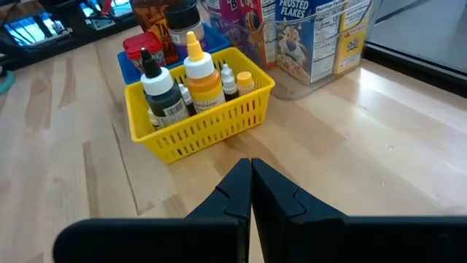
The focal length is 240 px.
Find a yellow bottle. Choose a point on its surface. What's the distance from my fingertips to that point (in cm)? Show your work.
Where the fingertips would meet: pixel (255, 171), depth ≈ 10.9 cm
Yellow bottle: pixel (203, 83), depth ≈ 22.6 cm
Forward = object depth - fingertip depth = 22.6 - 10.9 = 11.7 cm
Right of the fingertips ≈ -3.8 cm
Down from the fingertips ≈ -6.3 cm
Straight-line distance = sqrt(forward^2 + right^2 + down^2) = sqrt(11.7^2 + (-3.8)^2 + (-6.3)^2) = 13.8 cm
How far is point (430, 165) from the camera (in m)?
0.211
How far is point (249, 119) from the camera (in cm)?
26.9
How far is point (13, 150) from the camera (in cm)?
33.8
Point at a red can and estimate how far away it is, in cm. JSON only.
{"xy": [147, 40], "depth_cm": 31.6}
